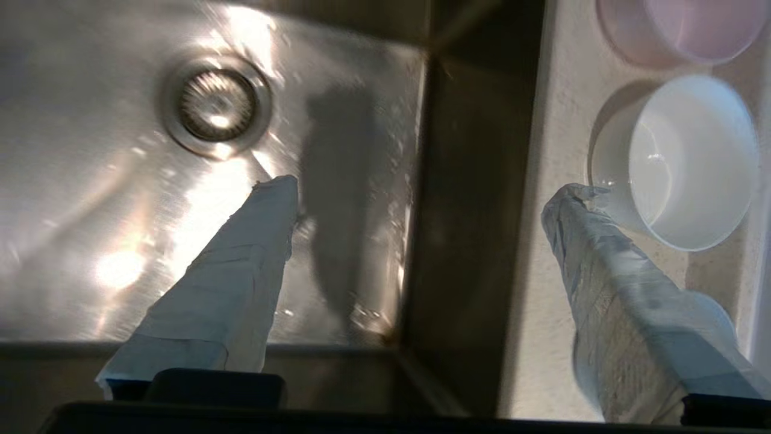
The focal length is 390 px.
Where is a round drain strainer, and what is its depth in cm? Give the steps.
Position in the image: (215, 107)
Opposite edges: (162, 107), (270, 107)
Apparent size = 270 - 162 = 108 px
Actual size: about 11.3 cm
Distance from the camera = focal length * actual size / apparent size = 390 * 11.3 / 108 = 40.8 cm
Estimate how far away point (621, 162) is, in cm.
28.2
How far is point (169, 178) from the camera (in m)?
0.414
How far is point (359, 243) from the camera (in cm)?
46.6
